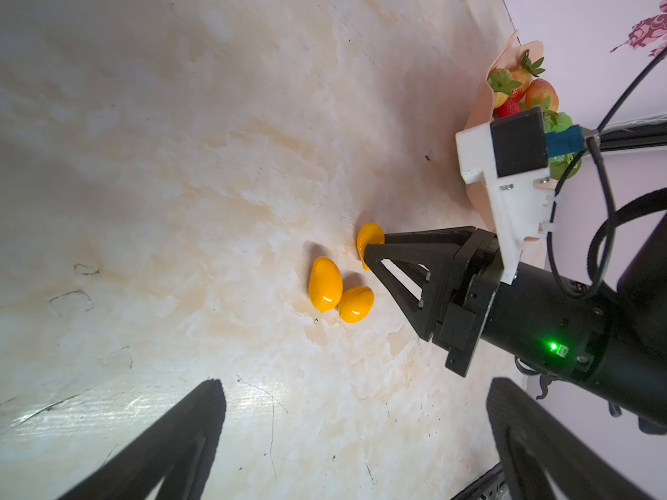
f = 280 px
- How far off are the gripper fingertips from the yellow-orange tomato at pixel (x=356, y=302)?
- ~5.2 in
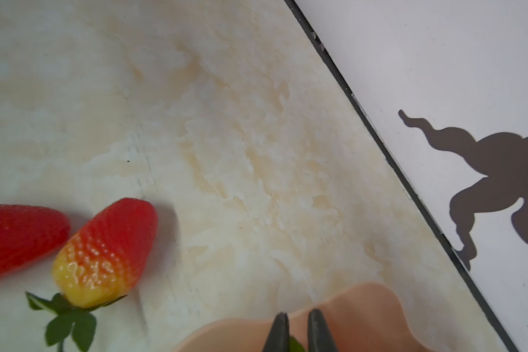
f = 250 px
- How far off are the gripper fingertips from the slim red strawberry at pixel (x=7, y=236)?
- ~6.0 in
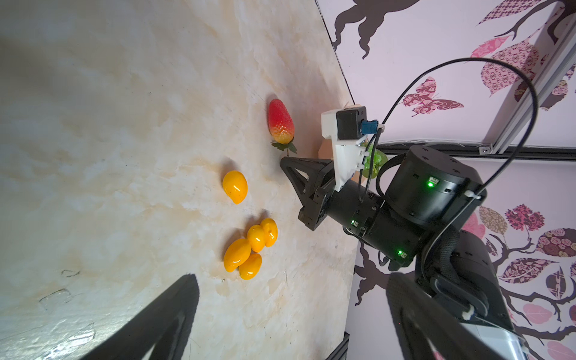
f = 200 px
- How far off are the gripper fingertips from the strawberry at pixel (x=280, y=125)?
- ~8.9 in
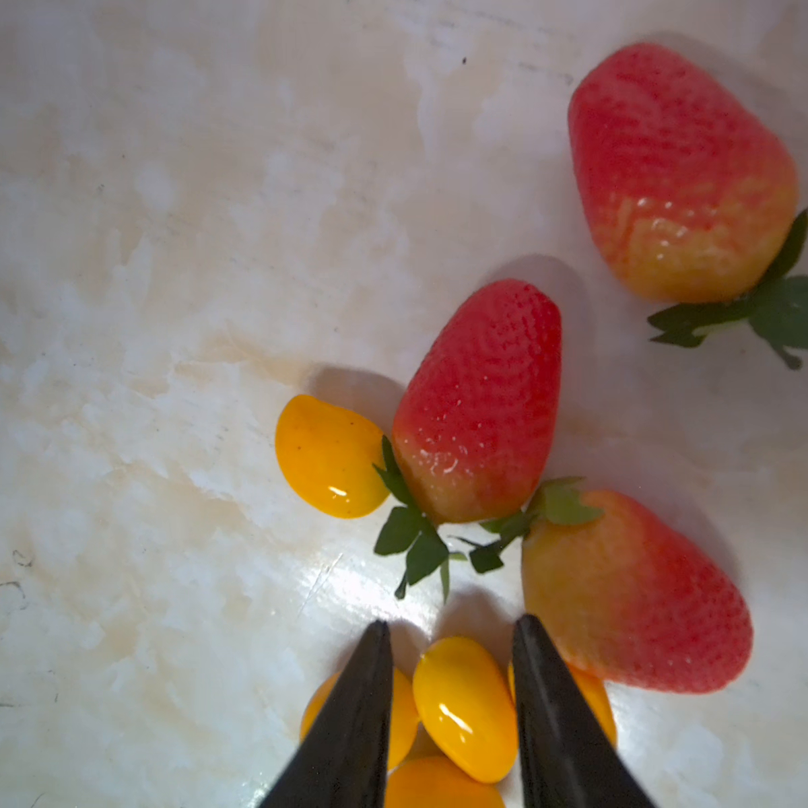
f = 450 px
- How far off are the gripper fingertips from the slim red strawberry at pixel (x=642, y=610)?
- ~1.7 in
